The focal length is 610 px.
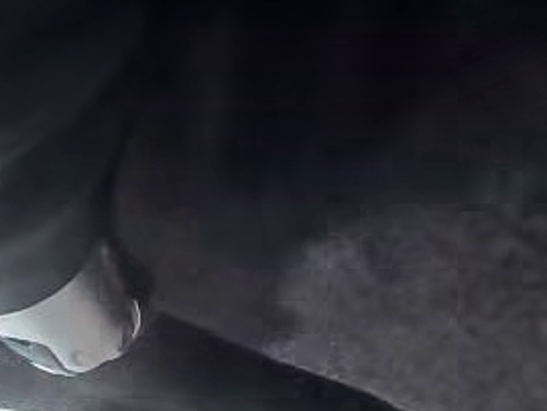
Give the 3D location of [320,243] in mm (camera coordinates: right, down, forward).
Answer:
(5, 4, 72)

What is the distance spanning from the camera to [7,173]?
5.5cm

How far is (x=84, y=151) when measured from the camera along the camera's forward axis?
62 millimetres

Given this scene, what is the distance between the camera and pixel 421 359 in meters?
0.076

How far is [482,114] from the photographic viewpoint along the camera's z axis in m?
0.066

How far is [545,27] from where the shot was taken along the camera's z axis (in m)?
0.066

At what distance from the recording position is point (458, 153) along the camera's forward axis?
0.066 meters

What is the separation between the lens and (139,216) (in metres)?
0.075

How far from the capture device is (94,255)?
7.3 cm

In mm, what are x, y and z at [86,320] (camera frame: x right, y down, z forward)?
(-25, 15, 78)

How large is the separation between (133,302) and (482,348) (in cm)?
4.4

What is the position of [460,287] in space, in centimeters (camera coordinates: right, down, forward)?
(2.0, 0.9, 6.8)

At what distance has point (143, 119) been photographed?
70 millimetres
